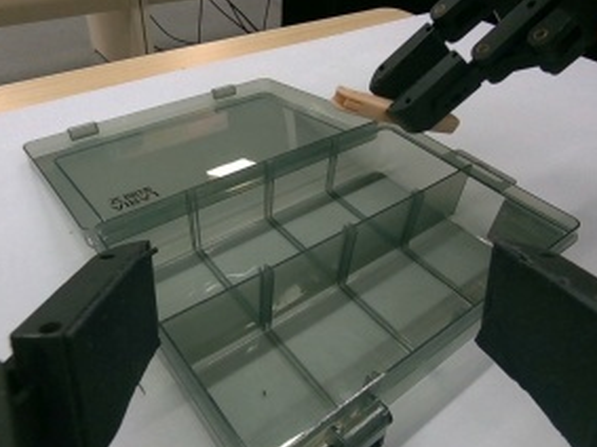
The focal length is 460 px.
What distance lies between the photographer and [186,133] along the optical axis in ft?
1.11

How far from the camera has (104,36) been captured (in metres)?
1.82

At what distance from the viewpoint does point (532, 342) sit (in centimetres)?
8.5

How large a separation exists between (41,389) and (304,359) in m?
0.15

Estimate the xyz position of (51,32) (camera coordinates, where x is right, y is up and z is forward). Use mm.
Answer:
(-1154, 892, 2109)

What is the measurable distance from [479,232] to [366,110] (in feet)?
0.37

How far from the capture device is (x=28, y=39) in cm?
203.3

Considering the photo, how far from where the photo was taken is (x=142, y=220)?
219mm

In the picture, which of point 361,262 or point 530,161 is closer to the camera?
point 361,262

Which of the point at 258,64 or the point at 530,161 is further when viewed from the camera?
the point at 258,64

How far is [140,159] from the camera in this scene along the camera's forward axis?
31.0cm

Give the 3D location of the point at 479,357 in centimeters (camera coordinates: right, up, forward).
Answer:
(8.6, -6.3, 21.7)

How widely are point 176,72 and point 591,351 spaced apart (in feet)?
1.37

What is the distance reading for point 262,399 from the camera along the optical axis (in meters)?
0.19

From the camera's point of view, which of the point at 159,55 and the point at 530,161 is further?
the point at 159,55

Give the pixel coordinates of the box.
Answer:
[313, 243]

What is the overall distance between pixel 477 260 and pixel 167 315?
173 mm

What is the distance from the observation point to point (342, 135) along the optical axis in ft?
0.93
